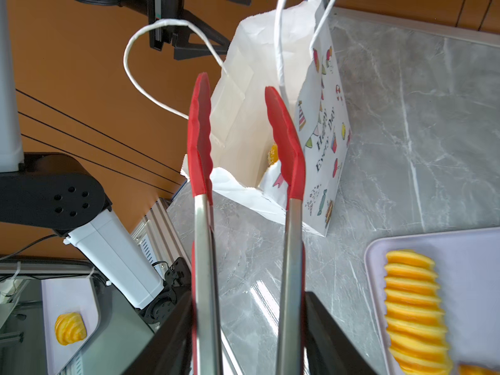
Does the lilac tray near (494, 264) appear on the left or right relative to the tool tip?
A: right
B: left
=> A
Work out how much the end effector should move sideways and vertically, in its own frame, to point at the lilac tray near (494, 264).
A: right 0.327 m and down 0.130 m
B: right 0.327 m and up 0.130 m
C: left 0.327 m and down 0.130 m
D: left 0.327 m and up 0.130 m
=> A
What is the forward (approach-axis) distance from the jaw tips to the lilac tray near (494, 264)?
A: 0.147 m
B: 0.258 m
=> A
